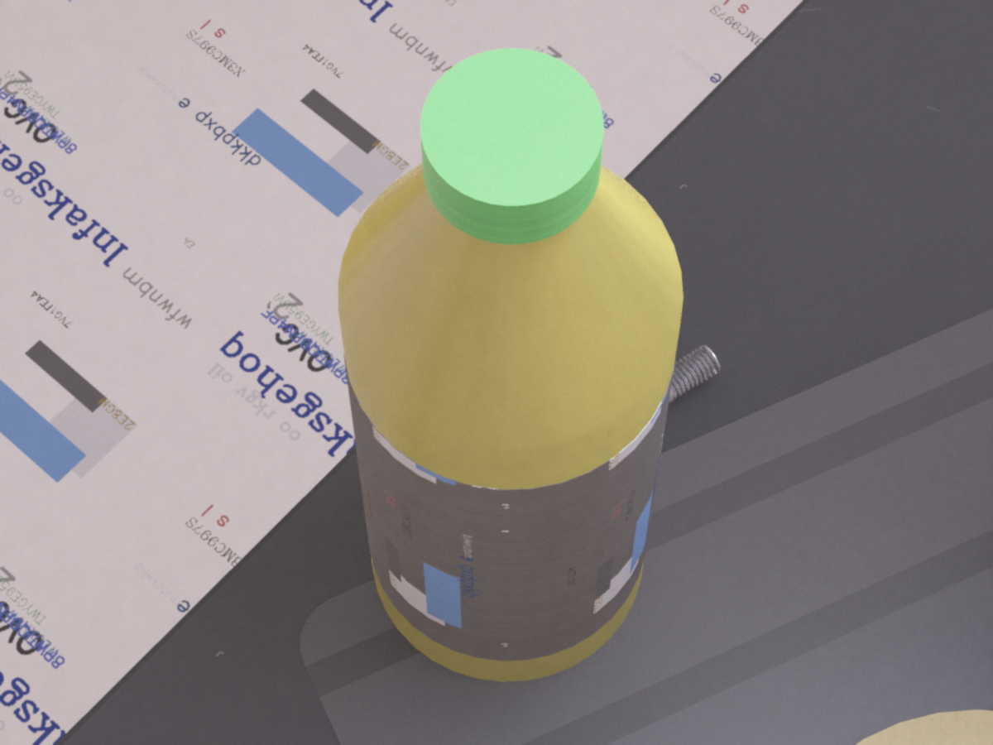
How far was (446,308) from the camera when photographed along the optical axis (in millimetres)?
415

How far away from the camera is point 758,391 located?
0.583 meters

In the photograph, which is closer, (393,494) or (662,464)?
(393,494)

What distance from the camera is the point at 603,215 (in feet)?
1.359

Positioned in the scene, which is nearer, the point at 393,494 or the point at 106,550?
the point at 393,494

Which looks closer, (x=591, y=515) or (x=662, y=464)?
(x=591, y=515)

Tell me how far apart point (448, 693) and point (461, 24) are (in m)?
1.140

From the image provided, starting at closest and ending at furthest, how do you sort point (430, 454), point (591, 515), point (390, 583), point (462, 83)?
point (462, 83) → point (430, 454) → point (591, 515) → point (390, 583)

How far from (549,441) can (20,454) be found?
44.16 inches

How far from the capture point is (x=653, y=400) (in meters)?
0.445

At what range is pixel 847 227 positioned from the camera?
602 millimetres

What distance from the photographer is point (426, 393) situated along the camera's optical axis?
0.427m

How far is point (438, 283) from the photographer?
16.27 inches

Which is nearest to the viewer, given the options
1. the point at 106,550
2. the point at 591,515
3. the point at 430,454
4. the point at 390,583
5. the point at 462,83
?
the point at 462,83

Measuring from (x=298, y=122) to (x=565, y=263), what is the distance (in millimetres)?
1222

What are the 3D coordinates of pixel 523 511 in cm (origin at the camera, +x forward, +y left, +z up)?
(45.7, -0.5, -2.6)

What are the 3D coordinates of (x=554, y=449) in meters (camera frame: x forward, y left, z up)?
(0.433, -0.011, -0.014)

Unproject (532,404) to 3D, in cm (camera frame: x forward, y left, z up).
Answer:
(42.4, -0.6, -0.6)

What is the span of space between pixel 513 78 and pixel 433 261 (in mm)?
37

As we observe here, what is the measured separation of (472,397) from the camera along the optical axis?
42.4cm

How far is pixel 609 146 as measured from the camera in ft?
5.263

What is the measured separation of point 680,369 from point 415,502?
0.409 feet

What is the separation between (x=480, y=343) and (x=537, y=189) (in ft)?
0.131
